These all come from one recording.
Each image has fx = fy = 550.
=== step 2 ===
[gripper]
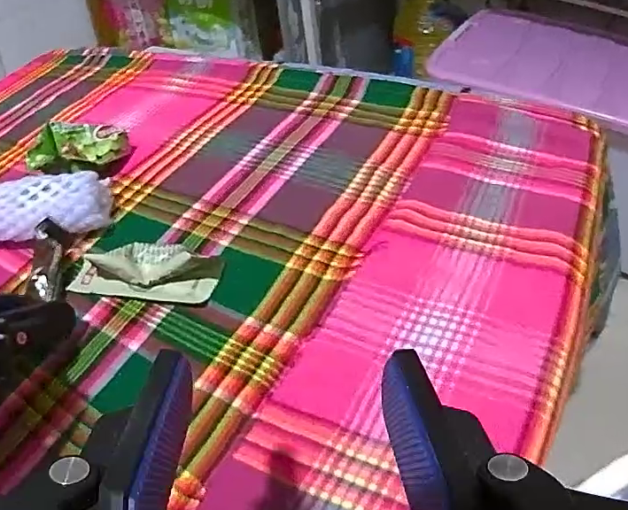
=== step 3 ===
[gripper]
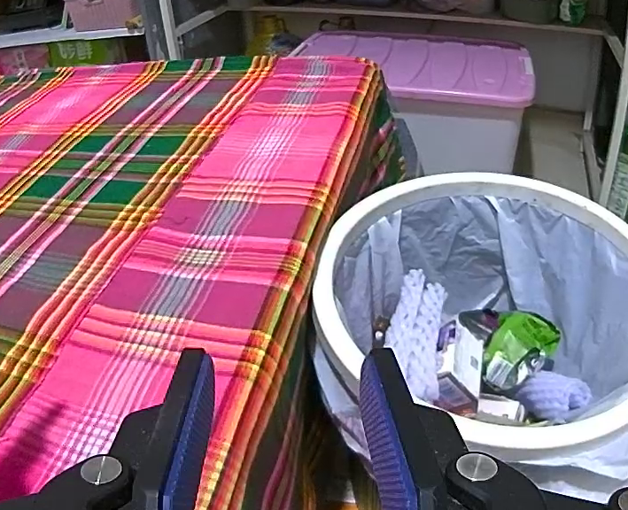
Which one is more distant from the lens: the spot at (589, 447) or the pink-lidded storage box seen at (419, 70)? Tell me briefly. The pink-lidded storage box seen at (419, 70) is the farther one.
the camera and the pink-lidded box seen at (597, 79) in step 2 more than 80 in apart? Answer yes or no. no
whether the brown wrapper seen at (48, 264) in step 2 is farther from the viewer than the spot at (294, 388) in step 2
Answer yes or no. yes
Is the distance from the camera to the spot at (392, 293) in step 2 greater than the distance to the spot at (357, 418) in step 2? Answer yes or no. yes
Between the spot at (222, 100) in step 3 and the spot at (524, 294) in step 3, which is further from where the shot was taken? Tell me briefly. I think the spot at (222, 100) in step 3.
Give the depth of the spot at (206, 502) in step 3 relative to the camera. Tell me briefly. The spot at (206, 502) in step 3 sits about 8 in away.
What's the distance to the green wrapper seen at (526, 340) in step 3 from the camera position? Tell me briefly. That's 15 in.
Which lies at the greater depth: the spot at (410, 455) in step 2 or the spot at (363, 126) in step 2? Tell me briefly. The spot at (363, 126) in step 2, by depth.
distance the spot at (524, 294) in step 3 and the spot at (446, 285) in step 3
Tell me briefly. Straight line: 3 in.
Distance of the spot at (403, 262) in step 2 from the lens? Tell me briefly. 10 in, roughly.
